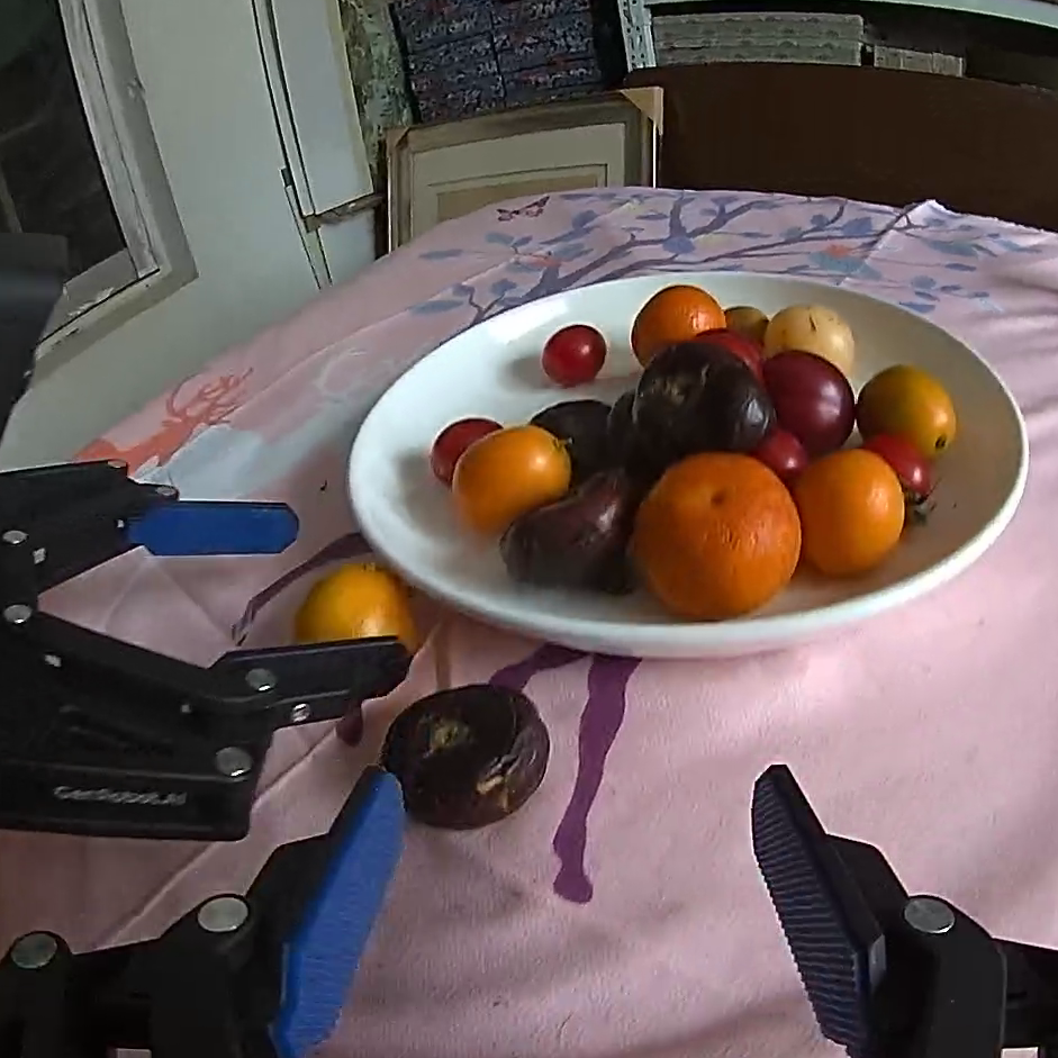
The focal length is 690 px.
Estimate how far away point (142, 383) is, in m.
1.085
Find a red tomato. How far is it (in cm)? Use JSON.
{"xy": [441, 468], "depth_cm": 25.4}
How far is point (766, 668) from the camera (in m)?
0.192
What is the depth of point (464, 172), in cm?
125.1
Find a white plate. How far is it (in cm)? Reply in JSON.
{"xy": [485, 372], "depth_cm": 31.7}
